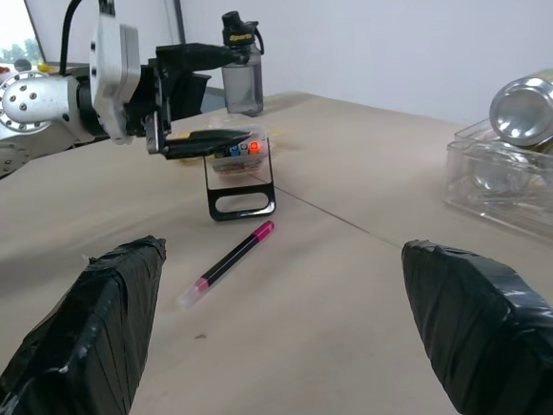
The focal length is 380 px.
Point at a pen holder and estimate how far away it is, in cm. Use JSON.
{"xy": [240, 188], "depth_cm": 42.3}
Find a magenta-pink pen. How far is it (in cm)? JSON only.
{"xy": [215, 273], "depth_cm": 34.0}
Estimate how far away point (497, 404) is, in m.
0.06
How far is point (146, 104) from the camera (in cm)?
30.1
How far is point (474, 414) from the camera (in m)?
0.07
